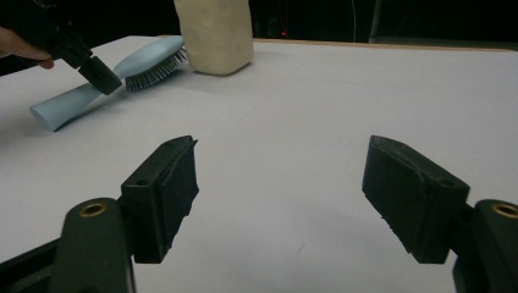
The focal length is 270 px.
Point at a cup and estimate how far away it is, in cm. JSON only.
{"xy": [214, 32], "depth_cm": 33.6}
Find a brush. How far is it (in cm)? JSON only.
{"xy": [66, 103], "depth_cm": 28.9}
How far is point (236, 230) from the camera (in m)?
0.159
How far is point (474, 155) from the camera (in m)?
0.192
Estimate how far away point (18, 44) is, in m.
0.236
